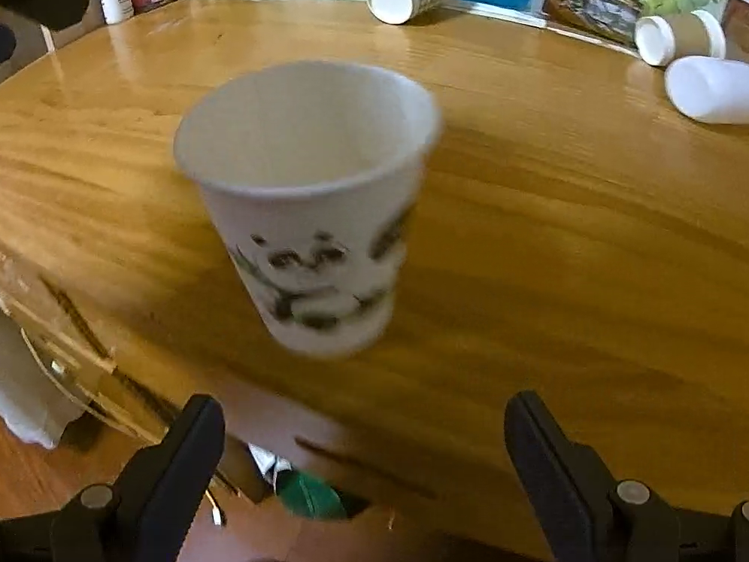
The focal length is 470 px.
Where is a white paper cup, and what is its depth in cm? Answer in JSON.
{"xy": [306, 159], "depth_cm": 15.0}
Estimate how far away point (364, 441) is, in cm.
15.7
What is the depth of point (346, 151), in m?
0.148
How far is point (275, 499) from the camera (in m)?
0.800
